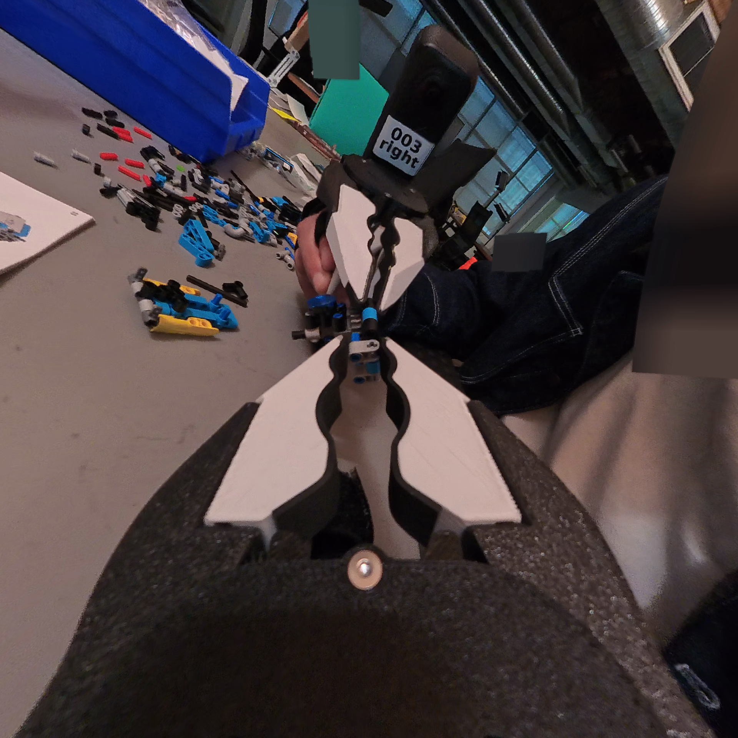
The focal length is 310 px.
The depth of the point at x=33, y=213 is 194 mm.
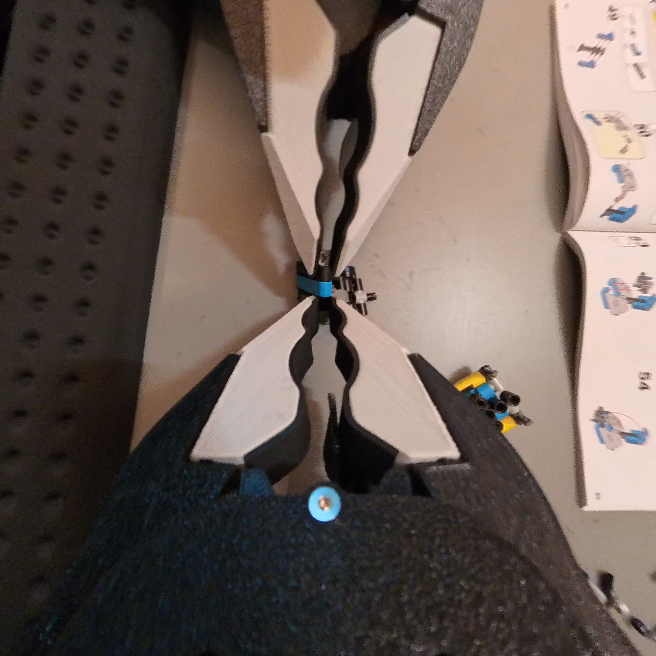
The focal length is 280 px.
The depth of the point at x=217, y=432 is 69 mm.
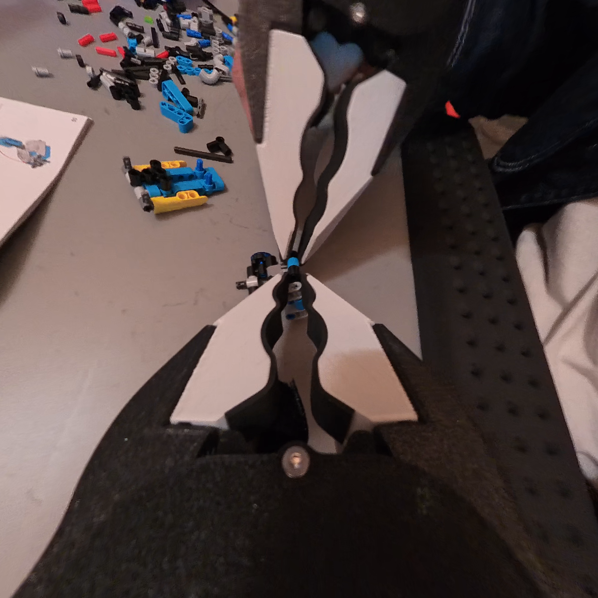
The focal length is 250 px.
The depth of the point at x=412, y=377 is 74 mm.
